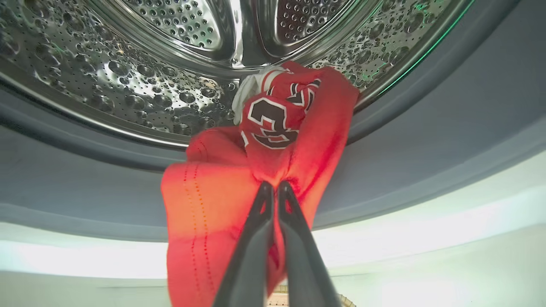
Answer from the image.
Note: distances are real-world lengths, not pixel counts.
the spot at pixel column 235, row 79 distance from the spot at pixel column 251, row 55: 6 centimeters
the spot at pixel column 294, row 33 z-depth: 37 centimeters
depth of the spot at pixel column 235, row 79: 40 centimeters
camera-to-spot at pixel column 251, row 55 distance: 40 centimeters
